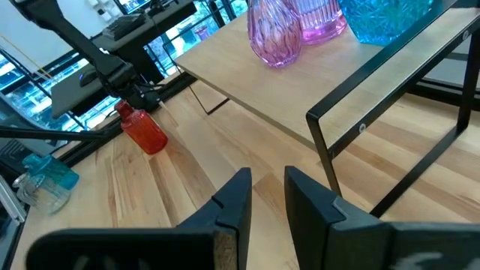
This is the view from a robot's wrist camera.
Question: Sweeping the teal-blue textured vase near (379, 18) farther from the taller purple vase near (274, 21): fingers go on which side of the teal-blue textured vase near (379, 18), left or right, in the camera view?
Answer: left

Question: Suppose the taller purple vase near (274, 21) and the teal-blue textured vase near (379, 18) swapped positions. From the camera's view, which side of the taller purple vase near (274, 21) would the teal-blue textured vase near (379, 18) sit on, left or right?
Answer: left

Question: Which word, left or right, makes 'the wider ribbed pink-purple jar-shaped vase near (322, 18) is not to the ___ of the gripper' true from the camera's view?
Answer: left

